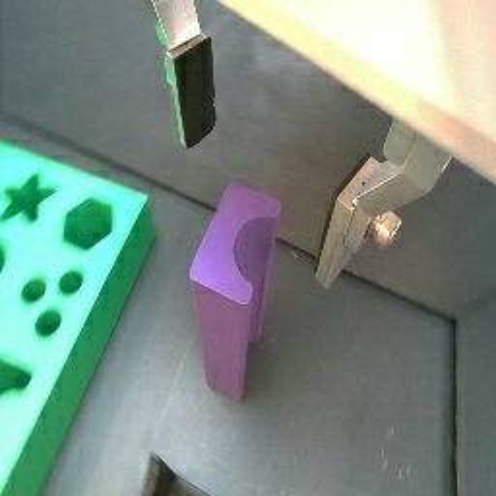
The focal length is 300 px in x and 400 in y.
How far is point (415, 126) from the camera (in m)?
0.072
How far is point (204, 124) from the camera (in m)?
0.158
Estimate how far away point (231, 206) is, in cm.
18.6
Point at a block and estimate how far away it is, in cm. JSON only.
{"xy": [229, 272], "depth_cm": 16.5}
